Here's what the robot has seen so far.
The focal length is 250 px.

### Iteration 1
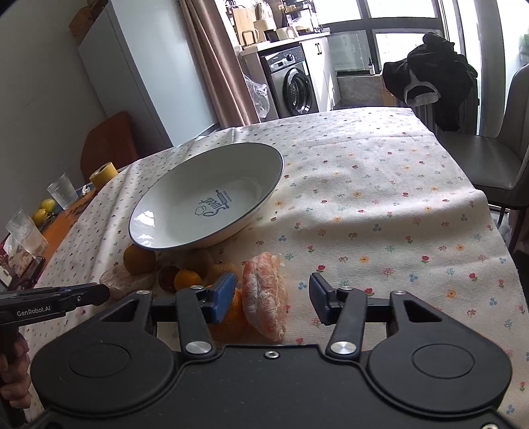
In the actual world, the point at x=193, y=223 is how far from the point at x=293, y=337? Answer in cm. 18.3 centimetres
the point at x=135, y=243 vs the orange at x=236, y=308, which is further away the point at x=135, y=243

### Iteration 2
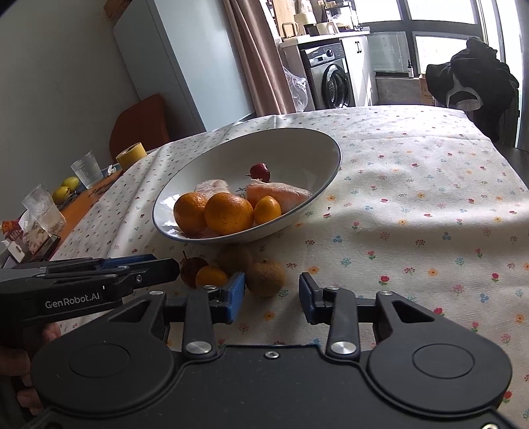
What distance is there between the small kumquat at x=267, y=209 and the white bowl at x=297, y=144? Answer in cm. 12.3 centimetres
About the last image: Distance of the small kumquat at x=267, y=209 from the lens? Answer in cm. 20.0 centimetres
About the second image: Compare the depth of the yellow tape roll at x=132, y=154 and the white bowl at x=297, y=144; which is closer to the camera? the white bowl
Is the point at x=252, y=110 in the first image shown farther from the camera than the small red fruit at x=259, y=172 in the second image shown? yes
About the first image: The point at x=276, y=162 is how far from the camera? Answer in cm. 28.2 centimetres
